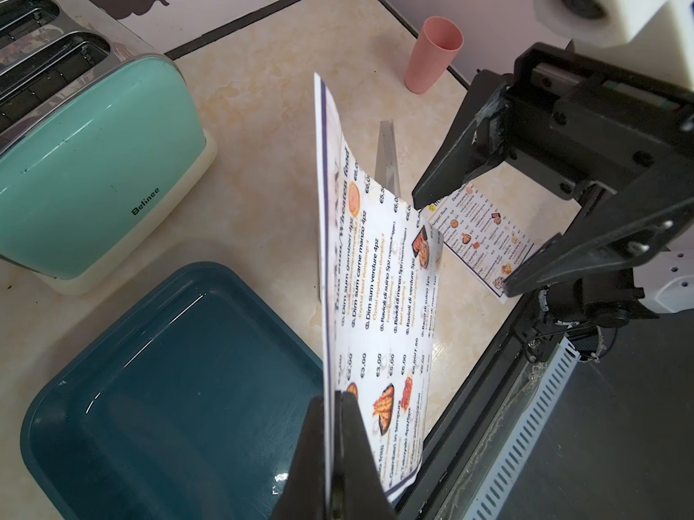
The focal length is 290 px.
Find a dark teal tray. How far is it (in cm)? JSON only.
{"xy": [161, 430], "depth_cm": 35.2}
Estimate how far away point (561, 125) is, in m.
0.155
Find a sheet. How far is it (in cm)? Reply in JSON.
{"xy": [381, 246], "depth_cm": 14.5}
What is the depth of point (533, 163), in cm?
19.0
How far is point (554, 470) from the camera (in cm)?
43.6
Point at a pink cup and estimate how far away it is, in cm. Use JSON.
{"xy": [438, 44], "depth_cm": 55.6}
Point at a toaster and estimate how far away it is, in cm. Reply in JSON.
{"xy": [94, 150], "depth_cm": 27.8}
